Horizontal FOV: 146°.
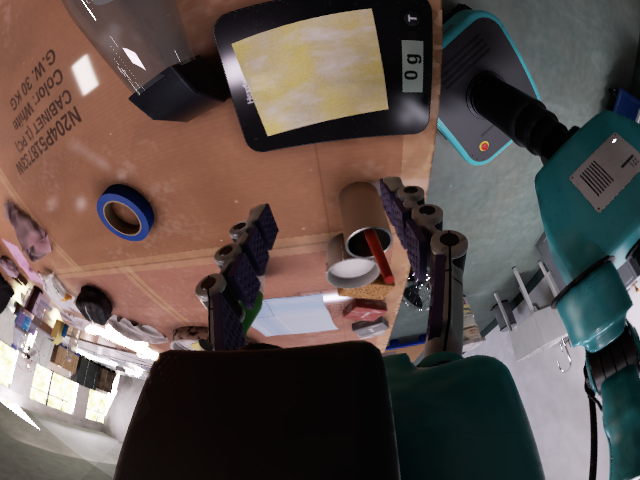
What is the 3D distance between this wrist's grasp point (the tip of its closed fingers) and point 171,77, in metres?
0.178

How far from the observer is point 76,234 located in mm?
379

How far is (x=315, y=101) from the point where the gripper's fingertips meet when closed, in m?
0.160

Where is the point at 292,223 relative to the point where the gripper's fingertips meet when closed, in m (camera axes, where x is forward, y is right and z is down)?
(0.248, -0.048, -0.012)

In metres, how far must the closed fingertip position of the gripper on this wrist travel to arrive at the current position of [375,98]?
0.173

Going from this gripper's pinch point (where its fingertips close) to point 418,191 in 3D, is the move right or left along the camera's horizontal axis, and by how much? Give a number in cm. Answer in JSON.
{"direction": "right", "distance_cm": 4.8}

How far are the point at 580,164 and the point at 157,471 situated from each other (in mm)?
623

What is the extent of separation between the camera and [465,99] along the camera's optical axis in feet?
2.229

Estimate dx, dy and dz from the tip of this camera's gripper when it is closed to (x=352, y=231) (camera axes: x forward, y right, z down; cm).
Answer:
(14.2, 3.4, 0.4)

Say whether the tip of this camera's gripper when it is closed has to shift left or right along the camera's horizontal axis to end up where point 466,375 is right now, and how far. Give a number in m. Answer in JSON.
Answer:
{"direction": "right", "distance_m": 0.022}

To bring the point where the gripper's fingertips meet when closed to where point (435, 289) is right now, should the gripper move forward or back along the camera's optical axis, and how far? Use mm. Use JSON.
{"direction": "back", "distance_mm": 79}

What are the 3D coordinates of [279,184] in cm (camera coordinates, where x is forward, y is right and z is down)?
(34.0, -5.6, -7.7)

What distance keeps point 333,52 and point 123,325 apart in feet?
3.716

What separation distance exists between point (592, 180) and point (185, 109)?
652 millimetres

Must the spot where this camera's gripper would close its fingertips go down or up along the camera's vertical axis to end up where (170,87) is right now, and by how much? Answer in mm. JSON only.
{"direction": "up", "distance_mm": 118}

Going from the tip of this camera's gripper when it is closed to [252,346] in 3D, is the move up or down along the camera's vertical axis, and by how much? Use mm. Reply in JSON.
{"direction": "down", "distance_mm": 28}

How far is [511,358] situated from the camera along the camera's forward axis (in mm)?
2555

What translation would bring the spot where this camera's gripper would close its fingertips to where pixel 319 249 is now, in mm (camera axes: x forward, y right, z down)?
(300, -5, 31)

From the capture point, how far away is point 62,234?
0.373 meters

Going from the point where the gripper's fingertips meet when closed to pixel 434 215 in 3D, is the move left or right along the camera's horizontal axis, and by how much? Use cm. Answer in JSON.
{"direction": "right", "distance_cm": 4.6}
